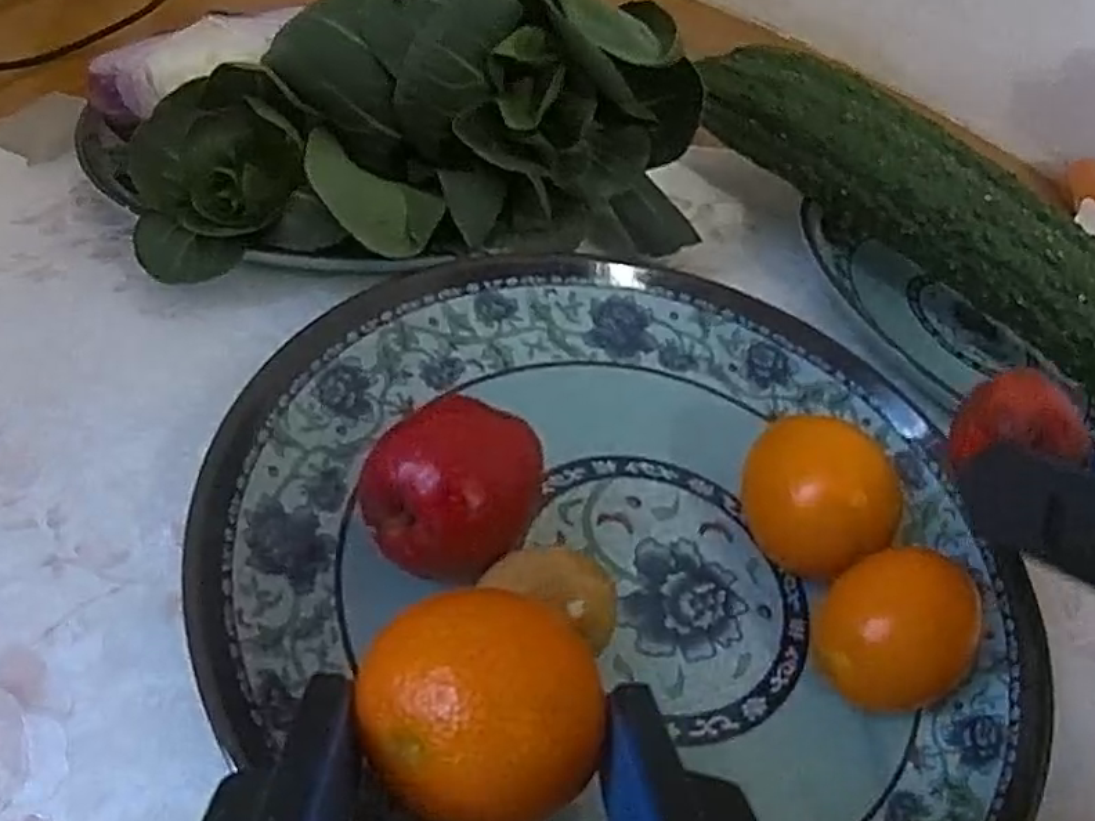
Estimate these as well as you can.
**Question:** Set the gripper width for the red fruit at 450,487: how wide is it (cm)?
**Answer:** 2.9 centimetres

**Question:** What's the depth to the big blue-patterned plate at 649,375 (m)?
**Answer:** 0.203 metres

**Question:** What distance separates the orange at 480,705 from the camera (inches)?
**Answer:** 4.1 inches

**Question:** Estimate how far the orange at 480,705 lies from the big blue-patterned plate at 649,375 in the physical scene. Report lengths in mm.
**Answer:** 120 millimetres

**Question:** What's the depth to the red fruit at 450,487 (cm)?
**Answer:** 13.8 centimetres

